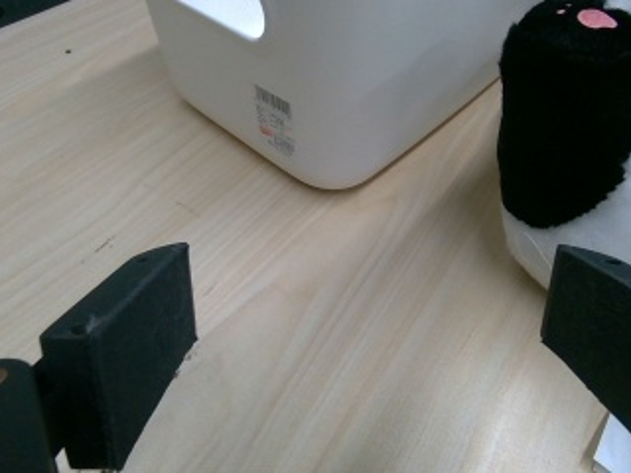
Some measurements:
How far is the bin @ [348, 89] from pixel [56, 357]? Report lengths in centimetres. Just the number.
16.3
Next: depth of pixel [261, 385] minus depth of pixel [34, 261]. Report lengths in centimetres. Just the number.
-3.9
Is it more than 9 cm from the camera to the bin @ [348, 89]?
Yes
